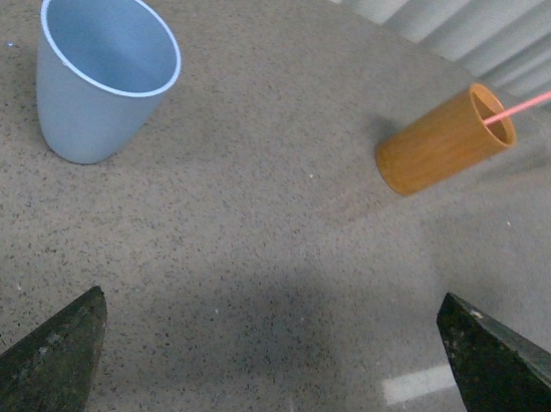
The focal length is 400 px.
Please check if the holder's width goes beyond 10 cm. Answer yes or no.
No
What's the range from the camera to the holder?
42.9 cm
